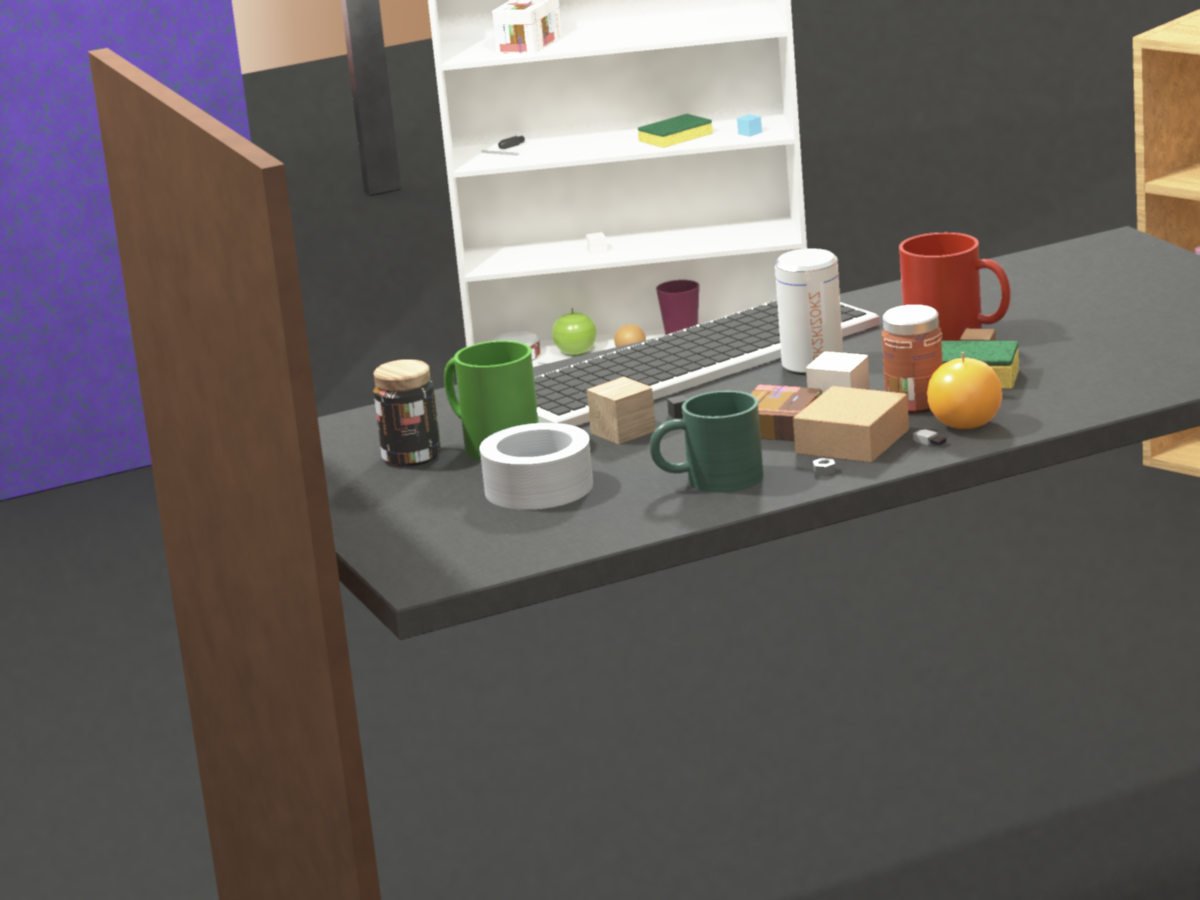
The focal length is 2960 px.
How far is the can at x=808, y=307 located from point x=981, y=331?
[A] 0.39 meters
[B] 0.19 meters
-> [B]
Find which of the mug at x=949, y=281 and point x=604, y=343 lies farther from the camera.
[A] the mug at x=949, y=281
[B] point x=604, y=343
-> [B]
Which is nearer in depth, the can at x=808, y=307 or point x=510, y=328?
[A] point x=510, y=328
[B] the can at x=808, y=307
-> [B]
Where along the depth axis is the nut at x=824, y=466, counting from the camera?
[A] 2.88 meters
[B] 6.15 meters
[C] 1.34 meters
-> [A]
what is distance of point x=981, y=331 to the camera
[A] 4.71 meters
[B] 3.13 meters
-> [B]
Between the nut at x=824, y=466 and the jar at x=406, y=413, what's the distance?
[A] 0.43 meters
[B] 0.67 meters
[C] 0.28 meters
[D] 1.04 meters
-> [A]
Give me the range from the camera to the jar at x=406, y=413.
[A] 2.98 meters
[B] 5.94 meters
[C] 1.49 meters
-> [A]
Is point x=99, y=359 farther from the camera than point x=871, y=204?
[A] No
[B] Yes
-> [A]
